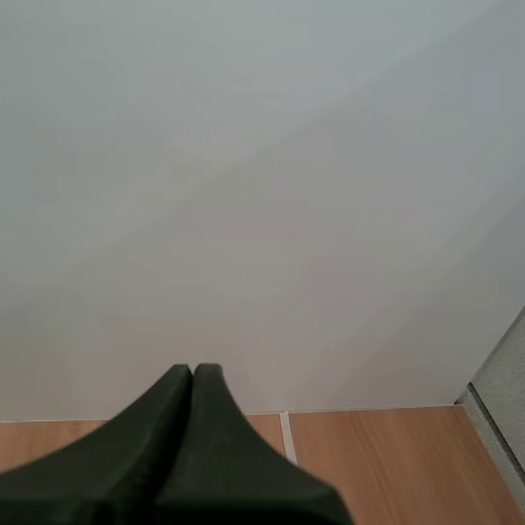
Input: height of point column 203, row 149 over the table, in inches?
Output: Its height is 15.1 in.
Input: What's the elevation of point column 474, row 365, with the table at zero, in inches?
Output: Its height is 3.6 in.
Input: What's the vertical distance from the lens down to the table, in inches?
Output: The camera is at 20.6 in.
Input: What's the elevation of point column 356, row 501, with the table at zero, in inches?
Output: Its height is 0.0 in.
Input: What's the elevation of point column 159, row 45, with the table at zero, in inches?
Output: It's 17.9 in up.
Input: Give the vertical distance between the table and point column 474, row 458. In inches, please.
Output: Its height is 0.0 in.
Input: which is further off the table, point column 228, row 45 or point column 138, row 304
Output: It's point column 228, row 45.
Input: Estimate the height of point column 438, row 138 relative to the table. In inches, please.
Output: Its height is 15.7 in.
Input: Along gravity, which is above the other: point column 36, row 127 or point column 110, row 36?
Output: Point column 110, row 36 is higher.
